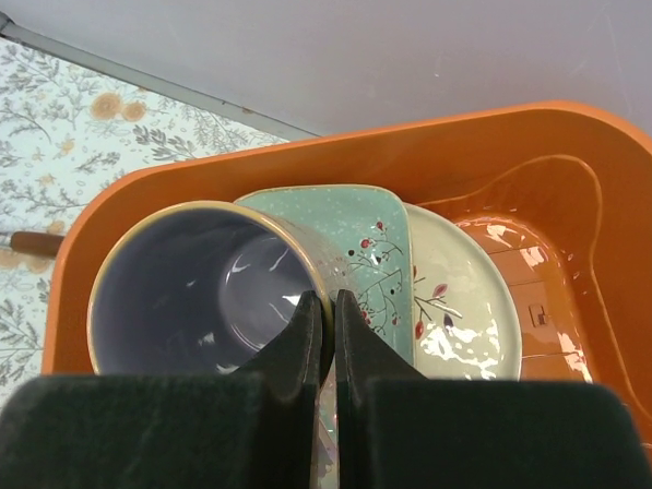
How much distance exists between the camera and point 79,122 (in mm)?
526

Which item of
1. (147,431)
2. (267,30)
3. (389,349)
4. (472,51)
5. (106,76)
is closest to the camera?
(147,431)

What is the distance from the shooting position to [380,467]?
1.22 inches

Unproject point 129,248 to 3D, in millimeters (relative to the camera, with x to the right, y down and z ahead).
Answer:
(-68, 1, 150)

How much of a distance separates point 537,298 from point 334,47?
273 millimetres

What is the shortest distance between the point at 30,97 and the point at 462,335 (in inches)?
23.40

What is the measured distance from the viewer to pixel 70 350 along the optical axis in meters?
0.26

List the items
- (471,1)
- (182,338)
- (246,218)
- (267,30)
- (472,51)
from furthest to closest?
(267,30), (472,51), (471,1), (182,338), (246,218)

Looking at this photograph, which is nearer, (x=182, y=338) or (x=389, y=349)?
(x=389, y=349)

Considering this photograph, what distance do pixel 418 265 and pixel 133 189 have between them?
202mm

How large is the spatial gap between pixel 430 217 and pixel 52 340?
254 mm

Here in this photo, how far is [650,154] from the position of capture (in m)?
0.24

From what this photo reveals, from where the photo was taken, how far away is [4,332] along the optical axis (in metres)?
0.45

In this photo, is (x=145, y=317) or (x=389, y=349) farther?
(x=145, y=317)

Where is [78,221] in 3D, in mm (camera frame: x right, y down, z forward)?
(-162, -15, 281)

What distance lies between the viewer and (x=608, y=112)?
0.26 meters

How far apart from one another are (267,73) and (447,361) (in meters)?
0.33

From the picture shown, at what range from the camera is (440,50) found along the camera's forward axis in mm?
305

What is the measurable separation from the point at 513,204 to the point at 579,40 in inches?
5.71

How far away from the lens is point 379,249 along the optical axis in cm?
28.0

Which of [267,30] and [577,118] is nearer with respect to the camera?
[577,118]

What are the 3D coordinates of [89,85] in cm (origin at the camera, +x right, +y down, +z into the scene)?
(-30.0, -20.1, 54.4)

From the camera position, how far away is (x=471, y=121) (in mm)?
269
